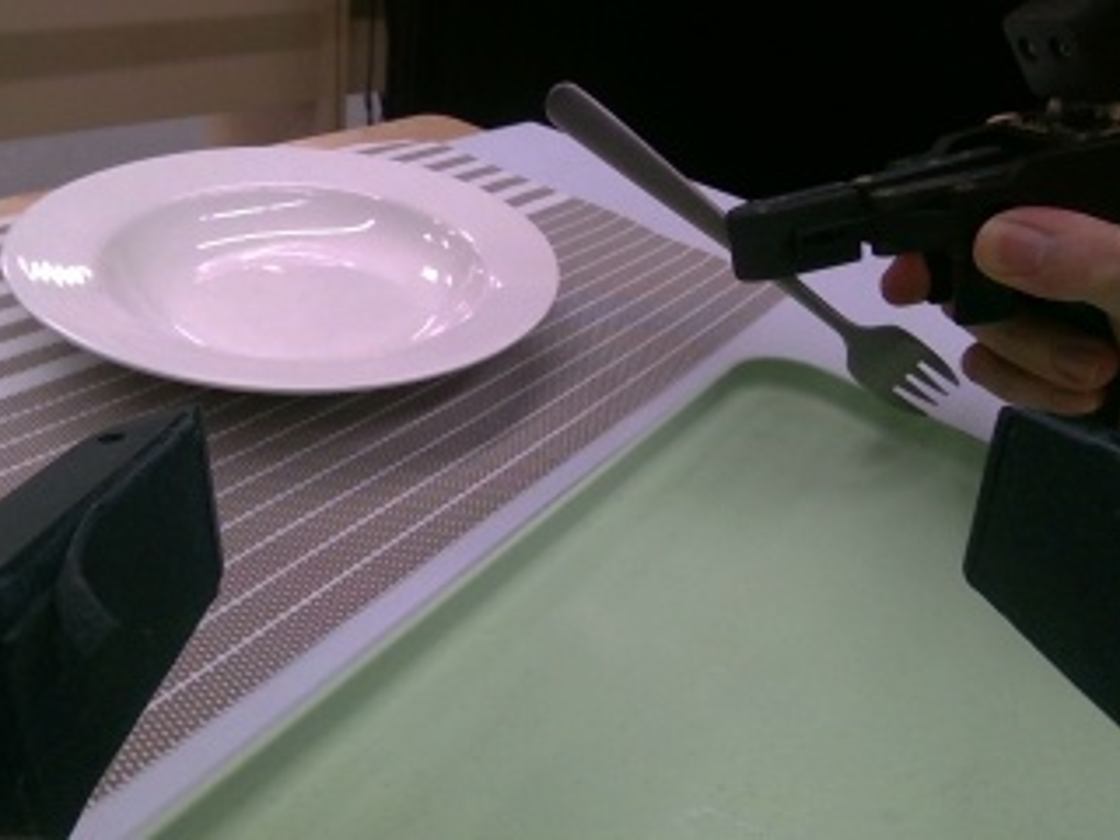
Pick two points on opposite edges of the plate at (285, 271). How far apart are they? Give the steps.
Actual span ~ 20.3 cm
Edges: (5, 269), (554, 269)
Span in pixels = 554 - 5 = 549 px
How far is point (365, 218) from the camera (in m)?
0.377
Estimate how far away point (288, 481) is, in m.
0.249
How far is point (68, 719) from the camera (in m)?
0.063
